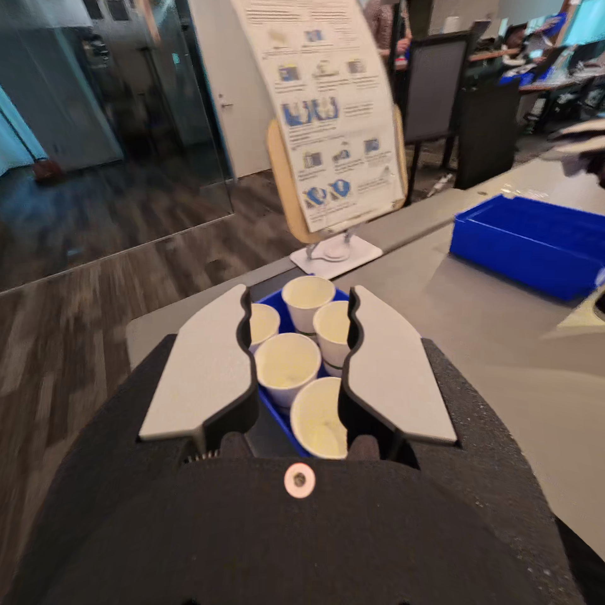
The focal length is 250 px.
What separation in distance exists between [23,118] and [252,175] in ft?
13.054

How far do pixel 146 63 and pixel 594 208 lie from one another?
6.070 metres

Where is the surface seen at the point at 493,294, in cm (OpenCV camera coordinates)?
(41.5, -1.7, 55.1)

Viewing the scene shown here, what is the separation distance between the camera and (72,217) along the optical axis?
10.996 feet

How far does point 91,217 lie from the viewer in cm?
327.8

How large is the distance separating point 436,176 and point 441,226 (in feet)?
9.599

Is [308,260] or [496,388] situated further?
[308,260]

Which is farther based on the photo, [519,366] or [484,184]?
[484,184]

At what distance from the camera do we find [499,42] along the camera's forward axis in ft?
8.095

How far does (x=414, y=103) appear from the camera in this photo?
949 mm

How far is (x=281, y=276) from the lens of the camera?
0.666m

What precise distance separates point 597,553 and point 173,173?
18.343 feet

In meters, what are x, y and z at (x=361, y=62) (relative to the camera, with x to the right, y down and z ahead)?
(0.120, -0.487, 0.516)

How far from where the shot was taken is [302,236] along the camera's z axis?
1.726 feet

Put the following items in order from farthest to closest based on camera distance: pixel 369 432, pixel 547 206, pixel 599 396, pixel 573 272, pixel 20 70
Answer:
pixel 20 70 > pixel 547 206 > pixel 573 272 > pixel 599 396 > pixel 369 432

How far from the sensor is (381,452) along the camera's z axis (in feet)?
0.220

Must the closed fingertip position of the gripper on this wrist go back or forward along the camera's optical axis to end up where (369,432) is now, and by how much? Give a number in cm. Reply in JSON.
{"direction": "back", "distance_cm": 7.6}

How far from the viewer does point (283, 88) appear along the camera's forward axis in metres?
0.450

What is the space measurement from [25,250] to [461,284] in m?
4.010

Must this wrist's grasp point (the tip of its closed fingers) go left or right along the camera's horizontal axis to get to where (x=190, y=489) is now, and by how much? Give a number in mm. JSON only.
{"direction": "left", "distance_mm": 20}

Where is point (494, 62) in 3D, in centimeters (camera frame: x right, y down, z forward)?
(174.2, -217.5, 229.8)

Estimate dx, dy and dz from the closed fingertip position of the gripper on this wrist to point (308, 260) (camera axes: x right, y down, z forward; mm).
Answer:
(18, -109, 560)

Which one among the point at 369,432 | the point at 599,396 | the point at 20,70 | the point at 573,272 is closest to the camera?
the point at 369,432

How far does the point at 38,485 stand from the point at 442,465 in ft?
5.198

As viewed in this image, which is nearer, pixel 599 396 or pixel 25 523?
pixel 599 396

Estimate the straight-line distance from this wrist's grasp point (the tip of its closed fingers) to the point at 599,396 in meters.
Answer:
0.516

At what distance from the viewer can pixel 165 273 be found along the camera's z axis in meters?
2.083
